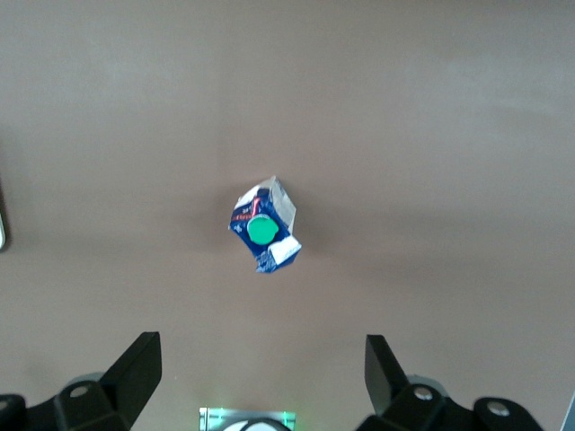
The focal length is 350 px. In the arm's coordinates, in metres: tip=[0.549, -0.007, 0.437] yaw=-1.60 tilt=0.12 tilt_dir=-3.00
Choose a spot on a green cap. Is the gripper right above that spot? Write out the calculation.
Green cap: at (262, 228)
Spot straight below the gripper: (273, 221)
Error right in the image ≈ -0.013 m
Error up in the image ≈ -0.008 m
Image right, in the arm's axes = (cos(yaw), sin(yaw)) = (cos(-1.60), sin(-1.60)) = (-0.029, -1.000)
Image up, in the arm's axes = (-sin(yaw), cos(yaw)) = (1.000, -0.029)
Move = error right × image right + error up × image up = -0.013 × (-0.029, -1.000) + (-0.008) × (1.000, -0.029) = (-0.008, 0.013) m
New position = tip + move = (0.549, -0.007) + (-0.008, 0.013) = (0.541, 0.006) m
Distance to move = √((-0.008)² + 0.013²) = 0.015 m
Lined up (within 0.02 m)? 0.015 < 0.02, so yes
